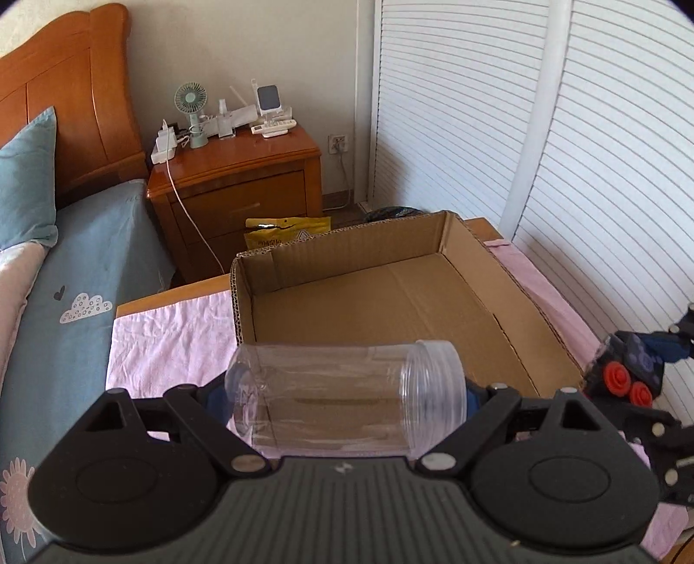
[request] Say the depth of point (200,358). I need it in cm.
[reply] 30.7cm
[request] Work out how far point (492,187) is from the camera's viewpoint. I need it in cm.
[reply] 69.5cm
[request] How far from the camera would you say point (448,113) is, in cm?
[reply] 74.6cm
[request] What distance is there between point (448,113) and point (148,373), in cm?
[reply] 87.7cm
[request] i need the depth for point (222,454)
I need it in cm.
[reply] 6.2cm
